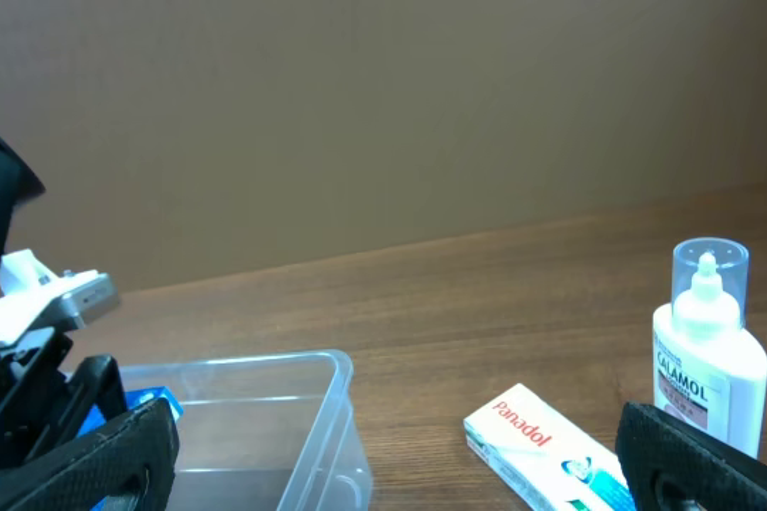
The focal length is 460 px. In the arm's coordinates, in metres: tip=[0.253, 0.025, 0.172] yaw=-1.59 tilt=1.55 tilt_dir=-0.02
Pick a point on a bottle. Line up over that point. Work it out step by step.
Bottle: pixel (712, 366)
Spot straight below the gripper: below the picture
Error right in the picture ≈ 0.121 m
Error up in the picture ≈ 0.097 m
Picture right, in the arm's axes = (cos(yaw), sin(yaw)) = (cos(-1.59), sin(-1.59)) = (-0.019, -1.000)
Picture up, in the arm's axes = (-sin(yaw), cos(yaw)) = (1.000, -0.019)
Move = error right × picture right + error up × picture up = 0.121 × (-0.019, -1.000) + 0.097 × (1.000, -0.019) = (0.095, -0.123) m
Goal = tip + move = (0.253, 0.025) + (0.095, -0.123) = (0.348, -0.098) m
Length of the move = √(0.095² + (-0.123)²) = 0.155 m
Lined up before moving (within 0.02 m)? 0.155 ≥ 0.02, so no
